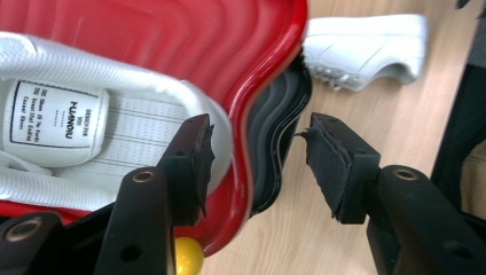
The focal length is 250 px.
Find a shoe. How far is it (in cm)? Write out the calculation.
Position in the image: (360, 49)
Opposite edges: (364, 17), (366, 83)
Apparent size = sqrt((366 - 364)**2 + (83 - 17)**2) = 66 px
True size ~ 10.9 cm
Depth = focal length * true size / apparent size = 250 * 10.9 / 66 = 41.3 cm
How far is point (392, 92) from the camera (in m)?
0.467
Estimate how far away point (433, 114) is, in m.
0.444
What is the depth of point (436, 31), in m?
0.455
